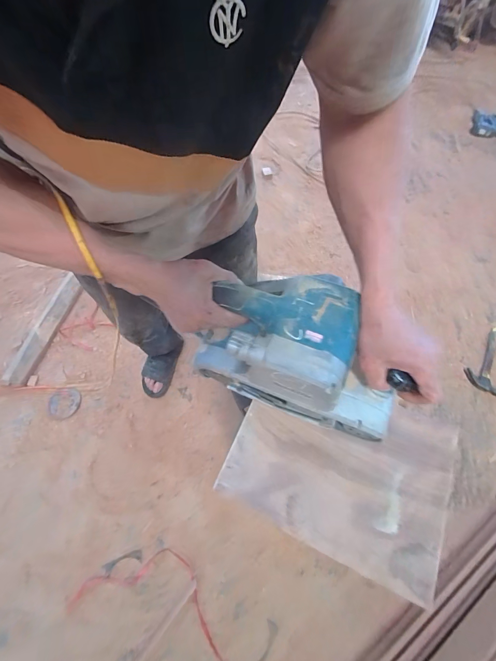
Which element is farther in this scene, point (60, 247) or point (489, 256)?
point (489, 256)

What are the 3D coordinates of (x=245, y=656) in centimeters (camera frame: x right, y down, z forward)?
(-0.6, 84.6, 76.6)

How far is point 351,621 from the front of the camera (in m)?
0.789

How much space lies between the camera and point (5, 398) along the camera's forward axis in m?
1.113

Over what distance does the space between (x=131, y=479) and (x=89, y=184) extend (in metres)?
0.984

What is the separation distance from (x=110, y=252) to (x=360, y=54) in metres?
0.297

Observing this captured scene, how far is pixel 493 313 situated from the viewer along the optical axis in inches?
48.62

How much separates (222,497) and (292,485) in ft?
1.922

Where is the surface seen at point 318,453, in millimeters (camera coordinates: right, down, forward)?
(104, 181, 435)

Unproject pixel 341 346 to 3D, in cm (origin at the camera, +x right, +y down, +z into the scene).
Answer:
(10.6, 1.8, 33.4)

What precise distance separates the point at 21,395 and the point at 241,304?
1171mm

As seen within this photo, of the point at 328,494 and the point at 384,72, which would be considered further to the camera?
the point at 328,494

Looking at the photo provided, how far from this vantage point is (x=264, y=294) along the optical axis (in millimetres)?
362

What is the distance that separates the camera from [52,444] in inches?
41.32

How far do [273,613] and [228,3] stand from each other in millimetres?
1151

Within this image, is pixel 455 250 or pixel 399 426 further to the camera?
pixel 455 250

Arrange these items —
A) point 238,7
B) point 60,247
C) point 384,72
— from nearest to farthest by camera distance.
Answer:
1. point 238,7
2. point 384,72
3. point 60,247

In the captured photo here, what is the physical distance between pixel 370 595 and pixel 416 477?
657mm

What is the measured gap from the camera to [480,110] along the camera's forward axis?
191.9cm

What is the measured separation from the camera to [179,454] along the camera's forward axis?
98.9 cm

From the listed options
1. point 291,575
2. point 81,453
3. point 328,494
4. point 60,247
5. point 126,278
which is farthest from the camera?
point 81,453

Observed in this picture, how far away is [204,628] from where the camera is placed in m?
0.795

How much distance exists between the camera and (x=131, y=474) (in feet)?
3.238
